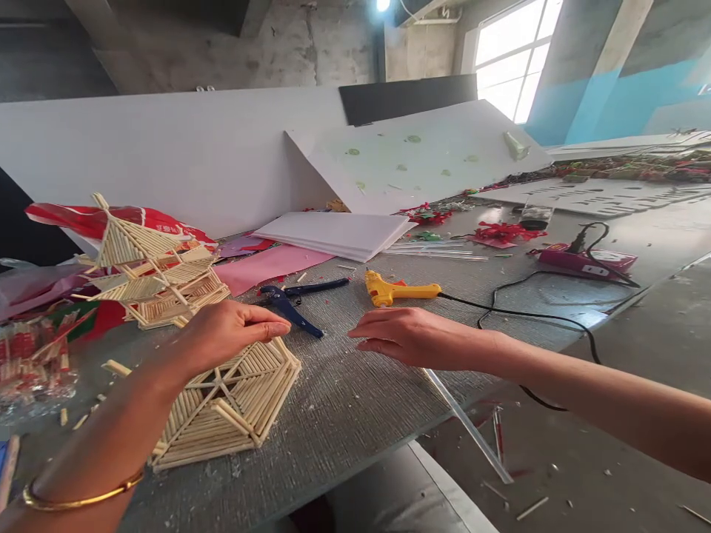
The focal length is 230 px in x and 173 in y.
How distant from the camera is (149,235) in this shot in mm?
337

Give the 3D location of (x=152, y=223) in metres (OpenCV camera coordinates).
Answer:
(-0.481, -0.136, 0.480)

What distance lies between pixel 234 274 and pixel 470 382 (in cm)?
50.0

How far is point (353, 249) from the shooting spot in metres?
0.624

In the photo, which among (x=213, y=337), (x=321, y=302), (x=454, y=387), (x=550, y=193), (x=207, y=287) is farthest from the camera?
(x=550, y=193)

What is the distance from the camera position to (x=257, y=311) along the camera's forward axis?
21.8 centimetres

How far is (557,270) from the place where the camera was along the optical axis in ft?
1.493

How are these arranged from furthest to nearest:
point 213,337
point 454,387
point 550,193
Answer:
1. point 550,193
2. point 454,387
3. point 213,337

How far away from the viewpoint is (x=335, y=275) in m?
0.497

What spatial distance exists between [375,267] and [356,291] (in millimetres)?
112

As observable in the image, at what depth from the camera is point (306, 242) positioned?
0.688 m

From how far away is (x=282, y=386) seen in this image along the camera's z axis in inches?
10.18

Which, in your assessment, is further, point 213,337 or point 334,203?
point 334,203

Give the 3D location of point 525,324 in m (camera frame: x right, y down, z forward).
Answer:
(0.216, 0.099, 0.345)

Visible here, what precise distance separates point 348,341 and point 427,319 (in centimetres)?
13.6

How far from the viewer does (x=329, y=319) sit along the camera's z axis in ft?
1.216

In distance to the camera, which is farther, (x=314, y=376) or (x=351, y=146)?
(x=351, y=146)

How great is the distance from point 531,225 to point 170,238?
792mm

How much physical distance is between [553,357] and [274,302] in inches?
14.11

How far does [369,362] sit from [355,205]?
69.5 cm

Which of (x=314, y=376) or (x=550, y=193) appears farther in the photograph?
(x=550, y=193)

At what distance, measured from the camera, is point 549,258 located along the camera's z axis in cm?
47.4

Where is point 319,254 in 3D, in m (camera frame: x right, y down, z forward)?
(-0.098, -0.043, 0.603)
